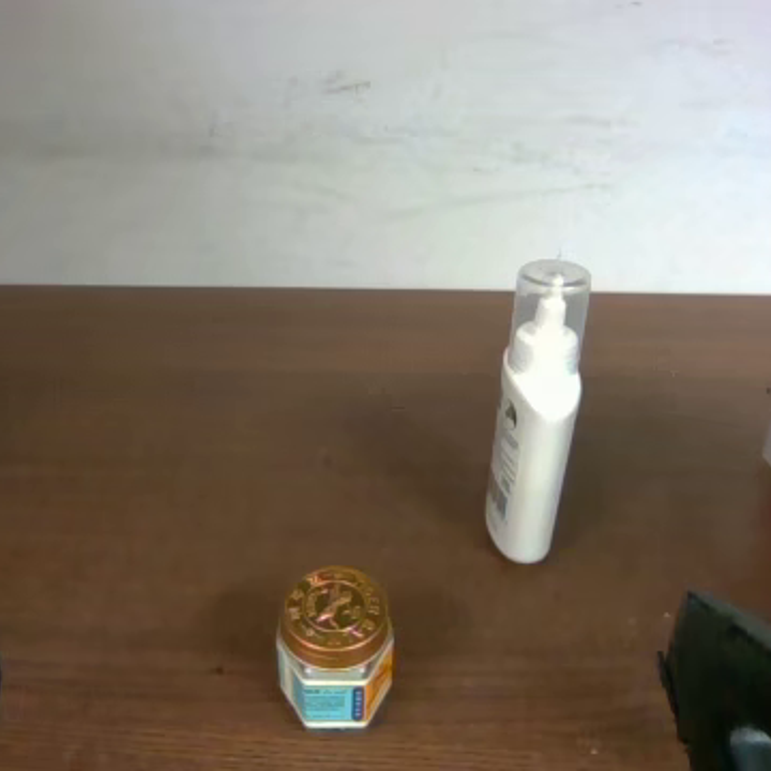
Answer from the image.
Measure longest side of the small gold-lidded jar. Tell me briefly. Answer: 6.0 cm.
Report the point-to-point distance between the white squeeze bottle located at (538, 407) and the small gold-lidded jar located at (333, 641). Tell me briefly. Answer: Roughly 12.9 cm.
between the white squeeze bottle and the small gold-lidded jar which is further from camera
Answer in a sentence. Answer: The white squeeze bottle is further away.
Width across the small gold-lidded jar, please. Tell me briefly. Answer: Close to 4.2 cm.
